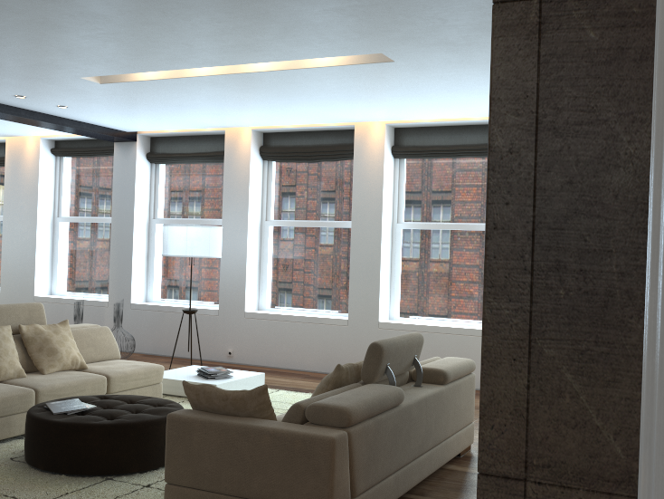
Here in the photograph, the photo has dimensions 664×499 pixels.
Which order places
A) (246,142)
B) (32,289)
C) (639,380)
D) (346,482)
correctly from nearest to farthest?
(639,380), (346,482), (246,142), (32,289)

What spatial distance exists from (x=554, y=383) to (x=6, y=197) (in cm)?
1176

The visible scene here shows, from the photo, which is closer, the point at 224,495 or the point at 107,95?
the point at 224,495

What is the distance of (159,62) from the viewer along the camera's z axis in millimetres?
6658

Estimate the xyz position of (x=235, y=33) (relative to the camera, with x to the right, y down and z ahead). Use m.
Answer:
(-0.68, -1.52, 5.67)

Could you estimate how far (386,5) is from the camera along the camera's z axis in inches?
193

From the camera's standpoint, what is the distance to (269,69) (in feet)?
22.4

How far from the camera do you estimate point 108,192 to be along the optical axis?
1170cm

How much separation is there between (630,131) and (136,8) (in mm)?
4213

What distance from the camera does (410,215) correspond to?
966 cm

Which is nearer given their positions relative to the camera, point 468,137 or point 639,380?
point 639,380

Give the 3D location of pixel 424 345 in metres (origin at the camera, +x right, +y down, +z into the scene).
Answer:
(1.06, 1.09, 9.17)

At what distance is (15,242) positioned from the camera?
11973mm

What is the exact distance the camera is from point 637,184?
1.59 metres

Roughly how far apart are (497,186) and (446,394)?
397 cm

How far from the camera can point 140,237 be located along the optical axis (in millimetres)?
11155

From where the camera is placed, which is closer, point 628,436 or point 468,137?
point 628,436

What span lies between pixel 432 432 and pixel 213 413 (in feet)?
5.29

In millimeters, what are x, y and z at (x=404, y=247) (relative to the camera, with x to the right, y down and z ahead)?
(876, -22, 9648)

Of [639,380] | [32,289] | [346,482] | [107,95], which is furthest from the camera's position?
[32,289]

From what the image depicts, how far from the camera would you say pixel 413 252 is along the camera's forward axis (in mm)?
9598

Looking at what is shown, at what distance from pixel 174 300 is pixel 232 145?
2.33 meters

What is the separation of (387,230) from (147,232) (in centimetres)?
367
